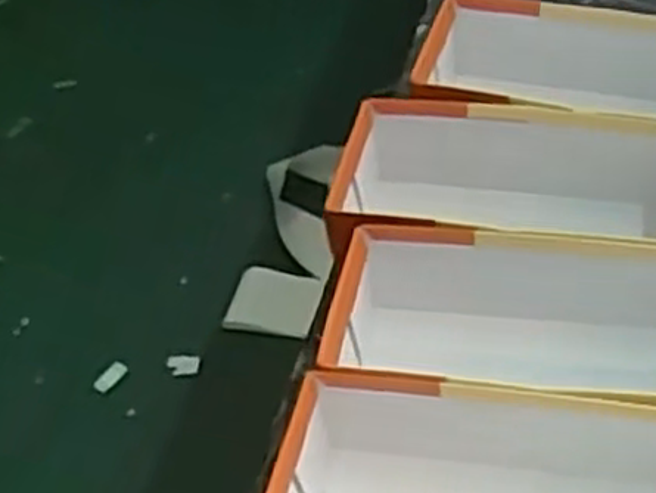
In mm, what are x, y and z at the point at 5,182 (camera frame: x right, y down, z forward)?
(-638, -134, 2200)

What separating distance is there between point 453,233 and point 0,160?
168.8cm

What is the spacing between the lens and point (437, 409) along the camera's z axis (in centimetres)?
70.9

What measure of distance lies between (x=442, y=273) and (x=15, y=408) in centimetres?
124.5

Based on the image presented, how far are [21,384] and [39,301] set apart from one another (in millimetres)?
193

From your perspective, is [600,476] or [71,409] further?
[71,409]

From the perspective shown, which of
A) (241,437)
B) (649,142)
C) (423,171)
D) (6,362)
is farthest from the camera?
(6,362)

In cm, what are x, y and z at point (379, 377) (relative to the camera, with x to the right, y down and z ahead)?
(3.4, 8.3, 66.0)

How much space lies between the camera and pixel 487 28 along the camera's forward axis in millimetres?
907

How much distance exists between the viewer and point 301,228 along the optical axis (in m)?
1.972

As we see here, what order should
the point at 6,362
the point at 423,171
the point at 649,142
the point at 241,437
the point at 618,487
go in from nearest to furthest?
the point at 618,487
the point at 649,142
the point at 423,171
the point at 241,437
the point at 6,362

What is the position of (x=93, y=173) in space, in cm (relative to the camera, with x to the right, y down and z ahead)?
(-46.1, -15.0, 215.8)

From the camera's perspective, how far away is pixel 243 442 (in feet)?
5.599

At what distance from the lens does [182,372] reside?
1773 mm

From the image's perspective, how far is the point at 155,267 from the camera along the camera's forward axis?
2009 millimetres

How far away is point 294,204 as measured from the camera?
6.529 feet

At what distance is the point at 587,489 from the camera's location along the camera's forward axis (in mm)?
674

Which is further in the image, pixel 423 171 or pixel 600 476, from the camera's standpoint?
pixel 423 171

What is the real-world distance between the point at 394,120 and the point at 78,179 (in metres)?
1.433

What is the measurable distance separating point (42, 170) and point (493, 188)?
1.504 metres

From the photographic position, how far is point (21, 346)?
75.82 inches

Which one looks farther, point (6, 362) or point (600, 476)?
point (6, 362)

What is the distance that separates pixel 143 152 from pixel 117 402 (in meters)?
0.585
